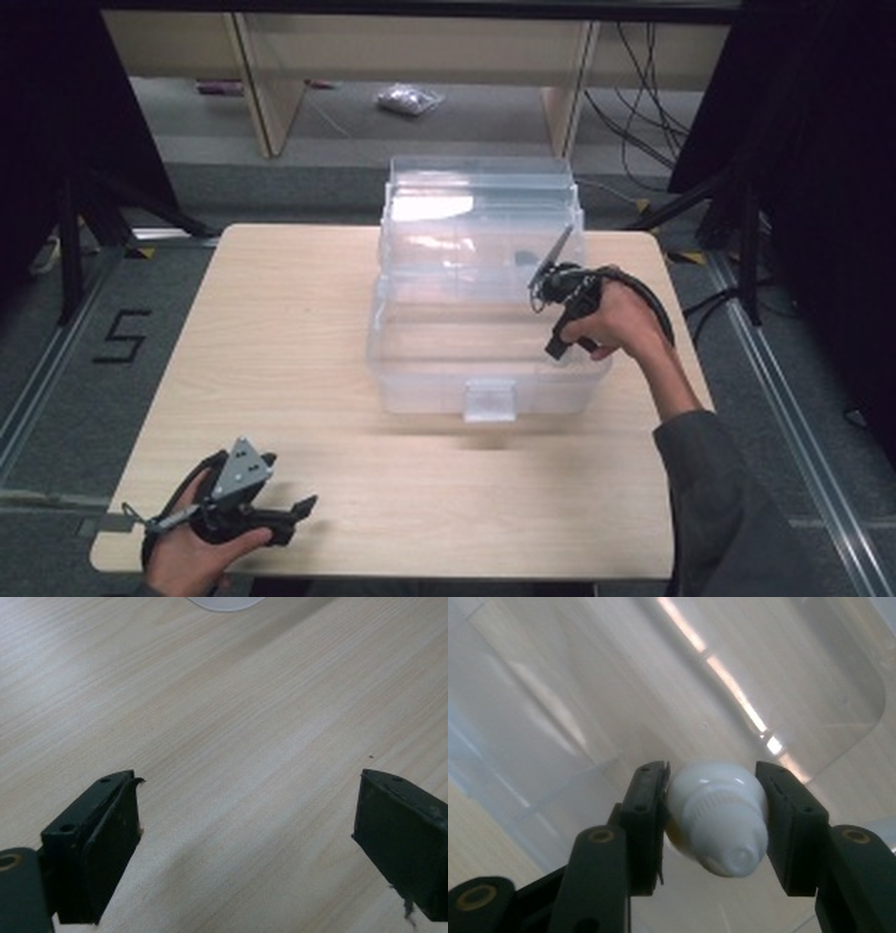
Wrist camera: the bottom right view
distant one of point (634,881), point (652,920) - Point (652,920).
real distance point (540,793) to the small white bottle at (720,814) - 0.159 meters.
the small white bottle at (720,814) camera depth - 0.075 meters.
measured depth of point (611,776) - 0.198 meters.
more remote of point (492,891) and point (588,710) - Point (588,710).
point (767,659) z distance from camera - 0.188 meters.
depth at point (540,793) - 0.200 meters.
